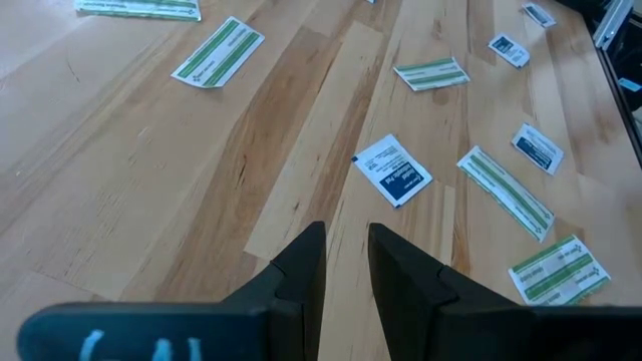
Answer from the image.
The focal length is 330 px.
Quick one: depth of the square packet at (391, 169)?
Roughly 25.1 cm.

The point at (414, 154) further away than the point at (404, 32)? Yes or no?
No.

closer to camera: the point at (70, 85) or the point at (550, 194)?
The point at (70, 85).

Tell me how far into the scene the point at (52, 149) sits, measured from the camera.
Roughly 18.4 cm.

